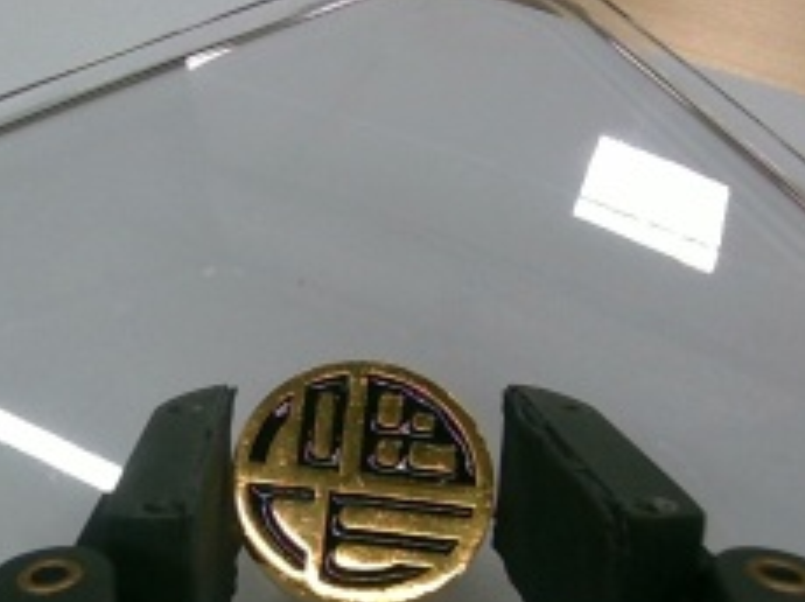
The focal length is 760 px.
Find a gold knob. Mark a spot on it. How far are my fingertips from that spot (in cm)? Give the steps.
Where the fingertips would meet: pixel (366, 446), depth ≈ 11.2 cm
Gold knob: pixel (365, 488), depth ≈ 9.1 cm
Forward = object depth - fingertip depth = 9.1 - 11.2 = -2.1 cm
Right of the fingertips ≈ -0.2 cm
Down from the fingertips ≈ 0.4 cm
Distance = √(forward² + right² + down²) = √((-2.1)² + (-0.2)² + 0.4²) = 2.1 cm
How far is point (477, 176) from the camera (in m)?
0.166
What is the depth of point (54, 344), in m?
0.147
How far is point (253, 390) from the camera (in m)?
0.142
